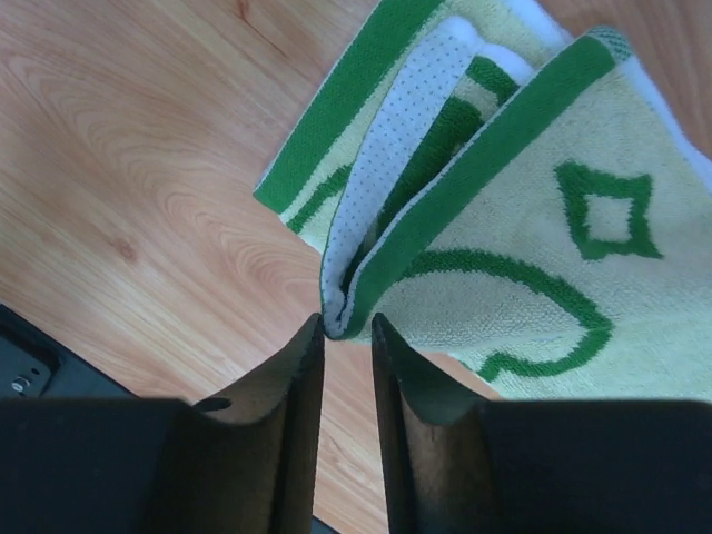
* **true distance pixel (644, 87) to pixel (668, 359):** 0.10 metres
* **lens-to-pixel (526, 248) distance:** 0.15 metres
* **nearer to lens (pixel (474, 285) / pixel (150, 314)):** pixel (474, 285)
